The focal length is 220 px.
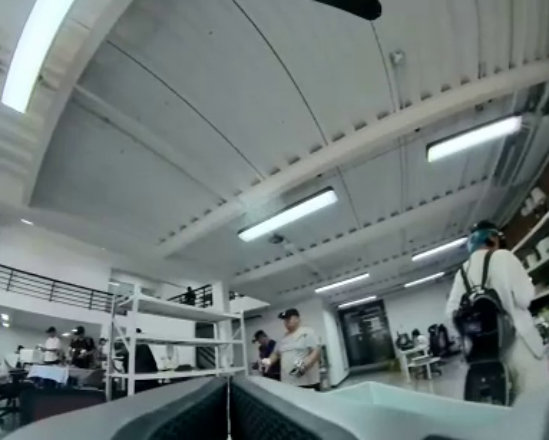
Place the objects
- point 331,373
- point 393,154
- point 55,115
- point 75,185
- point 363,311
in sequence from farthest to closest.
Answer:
point 363,311 > point 331,373 > point 393,154 > point 75,185 > point 55,115

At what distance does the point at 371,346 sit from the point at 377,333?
1.266 ft

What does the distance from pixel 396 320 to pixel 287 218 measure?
4.842 m

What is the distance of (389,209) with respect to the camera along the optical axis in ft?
11.405

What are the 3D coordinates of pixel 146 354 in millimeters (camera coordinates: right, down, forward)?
(-1787, 1897, 2317)

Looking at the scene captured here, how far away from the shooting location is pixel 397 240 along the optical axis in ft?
14.314

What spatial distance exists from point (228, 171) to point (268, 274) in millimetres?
2618

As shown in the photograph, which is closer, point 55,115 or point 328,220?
point 55,115

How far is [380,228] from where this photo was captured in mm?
3706

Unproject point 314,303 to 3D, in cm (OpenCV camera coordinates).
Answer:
(120.6, 231.0, 589.4)

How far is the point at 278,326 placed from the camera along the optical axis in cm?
547.3

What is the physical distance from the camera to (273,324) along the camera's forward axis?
5.560 m

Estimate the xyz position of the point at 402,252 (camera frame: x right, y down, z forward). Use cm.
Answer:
(308.8, 67.2, 500.3)

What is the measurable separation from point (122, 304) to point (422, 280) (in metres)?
6.575

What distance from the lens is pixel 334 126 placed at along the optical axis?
2.114 m

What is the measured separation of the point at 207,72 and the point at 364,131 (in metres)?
1.509

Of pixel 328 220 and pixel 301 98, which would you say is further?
pixel 328 220

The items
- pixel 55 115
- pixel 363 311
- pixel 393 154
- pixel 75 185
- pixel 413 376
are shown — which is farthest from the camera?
pixel 363 311

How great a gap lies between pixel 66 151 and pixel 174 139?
1.062 metres

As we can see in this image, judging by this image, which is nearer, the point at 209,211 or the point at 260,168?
the point at 260,168

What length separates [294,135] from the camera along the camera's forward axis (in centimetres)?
211.8

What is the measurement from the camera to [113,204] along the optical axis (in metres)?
2.165

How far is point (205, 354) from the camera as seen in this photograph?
4792 millimetres
